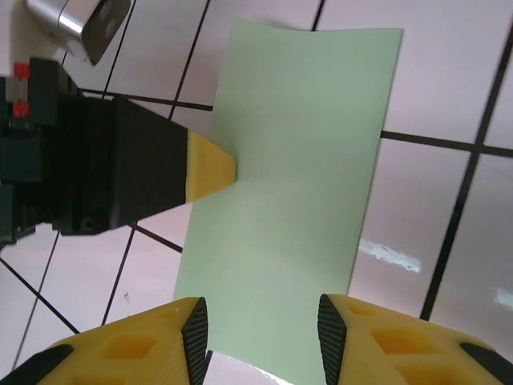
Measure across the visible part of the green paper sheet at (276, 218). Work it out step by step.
Actual span ≈ 19.9 cm
Opposite edges: (246, 362), (316, 32)
Span in the image = sqrt((316 - 246)^2 + (362 - 32)^2) = 337 px
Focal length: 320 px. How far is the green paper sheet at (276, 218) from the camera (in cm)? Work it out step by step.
Depth = focal length * actual span / span in the image = 320 * 19.9 / 337 = 18.9 cm
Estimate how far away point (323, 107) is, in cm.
18.1
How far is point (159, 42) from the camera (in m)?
0.27
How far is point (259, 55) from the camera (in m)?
0.21
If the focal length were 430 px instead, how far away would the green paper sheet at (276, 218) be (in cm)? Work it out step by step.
Depth = focal length * actual span / span in the image = 430 * 19.9 / 337 = 25.4 cm
